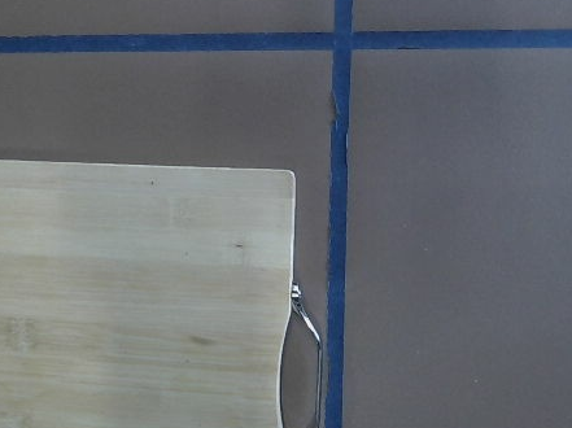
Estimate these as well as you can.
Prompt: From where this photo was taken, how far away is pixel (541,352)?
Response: ~34.3 cm

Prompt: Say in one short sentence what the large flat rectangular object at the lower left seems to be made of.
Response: It seems to be made of light-coloured wood or bamboo.

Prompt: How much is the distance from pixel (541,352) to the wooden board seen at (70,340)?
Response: ~27.0 cm

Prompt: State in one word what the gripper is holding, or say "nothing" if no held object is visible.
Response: Nothing

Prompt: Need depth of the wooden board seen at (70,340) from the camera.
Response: ~34.8 cm

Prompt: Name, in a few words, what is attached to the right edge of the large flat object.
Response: a metal handle

